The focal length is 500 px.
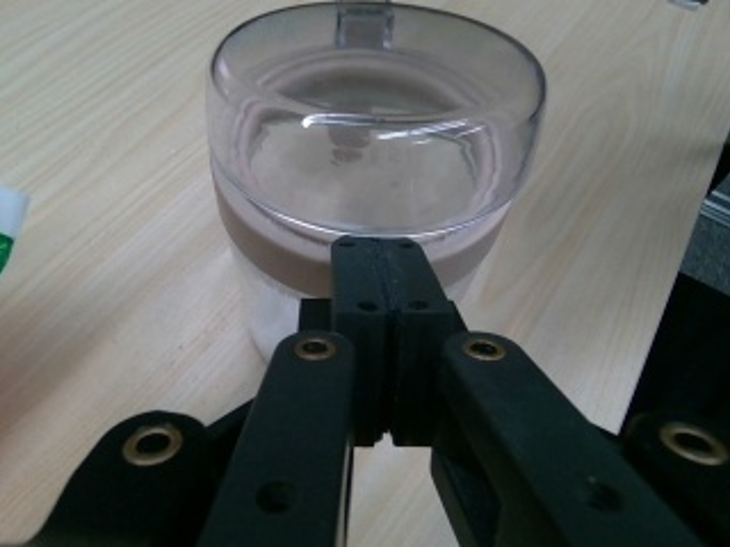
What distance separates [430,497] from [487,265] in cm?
10.1

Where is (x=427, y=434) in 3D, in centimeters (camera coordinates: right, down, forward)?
(1.1, 2.7, 8.5)

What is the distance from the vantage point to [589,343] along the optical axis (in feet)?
0.679

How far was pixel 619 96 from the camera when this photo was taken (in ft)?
0.975

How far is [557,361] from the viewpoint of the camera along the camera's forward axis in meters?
0.201

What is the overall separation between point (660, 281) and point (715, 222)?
1.056 metres

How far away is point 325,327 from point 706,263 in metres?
1.161

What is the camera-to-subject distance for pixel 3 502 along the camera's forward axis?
15.4 cm

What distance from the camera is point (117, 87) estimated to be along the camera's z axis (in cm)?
26.7

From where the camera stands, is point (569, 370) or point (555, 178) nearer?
point (569, 370)

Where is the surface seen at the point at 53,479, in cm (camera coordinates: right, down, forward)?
(-10.5, 7.0, 16.0)

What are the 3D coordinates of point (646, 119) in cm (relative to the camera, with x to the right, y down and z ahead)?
(15.9, -8.7, 28.8)

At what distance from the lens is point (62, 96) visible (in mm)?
259

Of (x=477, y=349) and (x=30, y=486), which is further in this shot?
(x=30, y=486)

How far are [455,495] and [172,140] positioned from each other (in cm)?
23.2

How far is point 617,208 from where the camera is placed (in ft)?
0.815

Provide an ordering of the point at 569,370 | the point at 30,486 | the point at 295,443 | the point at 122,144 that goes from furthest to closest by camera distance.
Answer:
the point at 122,144, the point at 569,370, the point at 30,486, the point at 295,443

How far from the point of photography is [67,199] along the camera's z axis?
0.223 m

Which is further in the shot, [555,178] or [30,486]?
[555,178]

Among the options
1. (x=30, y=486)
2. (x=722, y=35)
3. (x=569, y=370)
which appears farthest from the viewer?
(x=722, y=35)

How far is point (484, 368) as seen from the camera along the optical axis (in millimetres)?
72

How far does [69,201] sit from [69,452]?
0.384 ft

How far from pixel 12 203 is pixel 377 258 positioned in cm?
8.8
